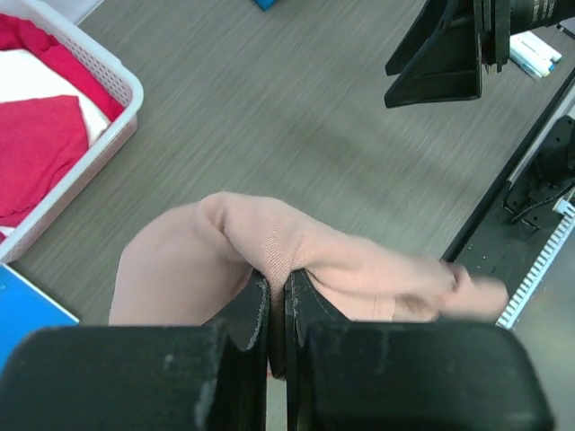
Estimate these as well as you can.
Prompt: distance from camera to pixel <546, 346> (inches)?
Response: 21.1 inches.

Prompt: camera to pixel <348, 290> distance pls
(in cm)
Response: 15.2 centimeters.

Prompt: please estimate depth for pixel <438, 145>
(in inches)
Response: 22.9 inches.

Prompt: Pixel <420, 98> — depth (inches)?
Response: 12.3 inches.

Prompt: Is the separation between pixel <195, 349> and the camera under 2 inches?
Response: Yes.

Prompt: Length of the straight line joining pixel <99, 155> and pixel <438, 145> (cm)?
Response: 52.2 centimeters.

